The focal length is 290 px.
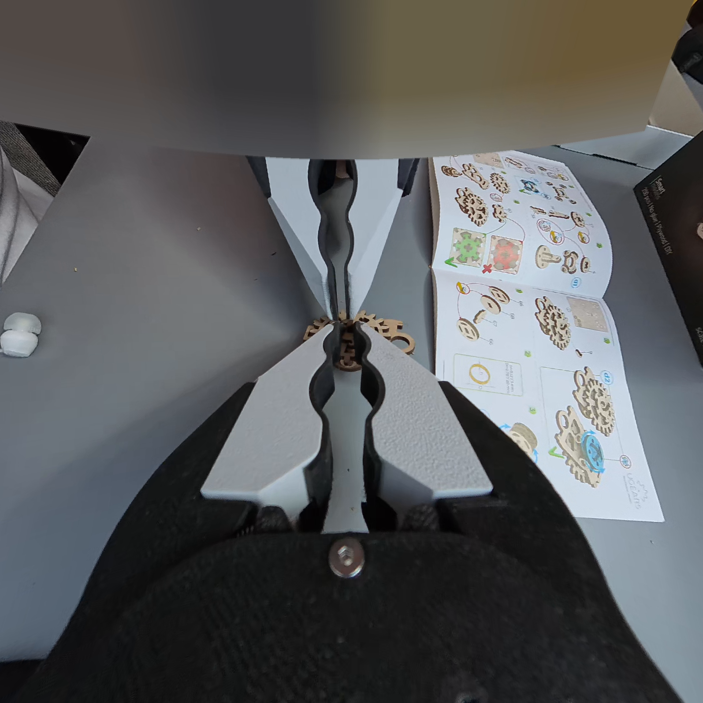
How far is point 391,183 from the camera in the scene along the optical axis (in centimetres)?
13.2

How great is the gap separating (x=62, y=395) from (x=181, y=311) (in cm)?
6.7

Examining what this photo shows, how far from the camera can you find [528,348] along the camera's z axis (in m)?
0.201

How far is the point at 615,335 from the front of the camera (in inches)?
8.58

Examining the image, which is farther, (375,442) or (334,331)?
(334,331)

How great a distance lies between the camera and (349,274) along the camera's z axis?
0.142m

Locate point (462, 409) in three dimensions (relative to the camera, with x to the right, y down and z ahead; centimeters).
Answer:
(3.2, 1.7, 8.6)

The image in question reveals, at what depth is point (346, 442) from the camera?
0.161 m

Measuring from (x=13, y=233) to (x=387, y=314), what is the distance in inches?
9.13

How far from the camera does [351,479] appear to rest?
15.5 cm

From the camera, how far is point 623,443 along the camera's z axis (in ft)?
0.624

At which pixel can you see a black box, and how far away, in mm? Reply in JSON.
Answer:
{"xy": [677, 235], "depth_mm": 252}

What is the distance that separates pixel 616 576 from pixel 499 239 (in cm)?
21.5

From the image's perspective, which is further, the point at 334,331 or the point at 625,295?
the point at 625,295

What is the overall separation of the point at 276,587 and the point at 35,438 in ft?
0.528

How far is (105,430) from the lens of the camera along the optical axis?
0.466ft

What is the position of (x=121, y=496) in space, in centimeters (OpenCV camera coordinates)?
(-10.5, 6.6, 13.4)

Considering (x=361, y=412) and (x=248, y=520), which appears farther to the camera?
(x=361, y=412)
